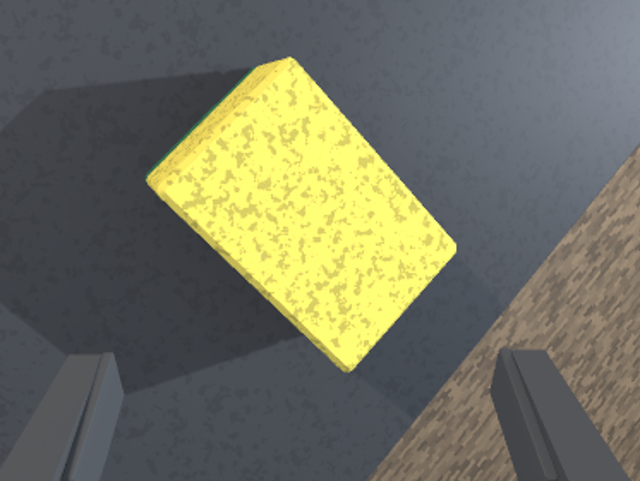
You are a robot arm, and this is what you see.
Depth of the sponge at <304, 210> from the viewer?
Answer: 19.1 centimeters.
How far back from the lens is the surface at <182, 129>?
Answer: 21.2 centimeters.
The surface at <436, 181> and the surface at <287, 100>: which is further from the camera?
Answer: The surface at <436, 181>.
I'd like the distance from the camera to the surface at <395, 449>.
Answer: 132.8 centimeters.
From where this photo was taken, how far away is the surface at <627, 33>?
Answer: 27.3 centimeters.
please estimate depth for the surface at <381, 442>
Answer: 26.6 centimeters.
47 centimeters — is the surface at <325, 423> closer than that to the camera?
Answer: Yes.
